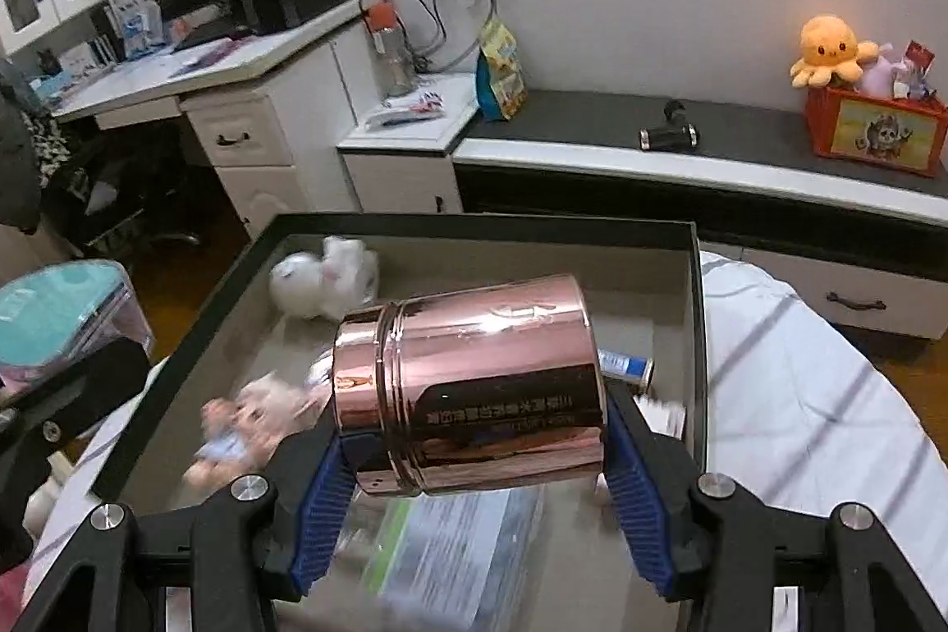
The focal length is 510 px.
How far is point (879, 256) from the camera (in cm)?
80.0
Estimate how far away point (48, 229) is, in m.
1.718
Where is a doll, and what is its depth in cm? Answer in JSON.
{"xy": [235, 424], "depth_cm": 22.7}
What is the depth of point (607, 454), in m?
0.095
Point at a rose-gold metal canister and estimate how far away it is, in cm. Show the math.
Location: (473, 382)
Opposite edges: (334, 413), (600, 370)
Size in the image = sqrt((600 - 334)^2 + (413 - 370)^2) = 269 px
Physical size ≈ 5.0 cm
Distance = focal length * physical size / size in the image = 510 * 5.0 / 269 = 9.5 cm
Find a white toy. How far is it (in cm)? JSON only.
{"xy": [317, 276], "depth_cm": 30.1}
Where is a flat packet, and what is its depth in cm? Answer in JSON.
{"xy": [455, 556], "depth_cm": 17.1}
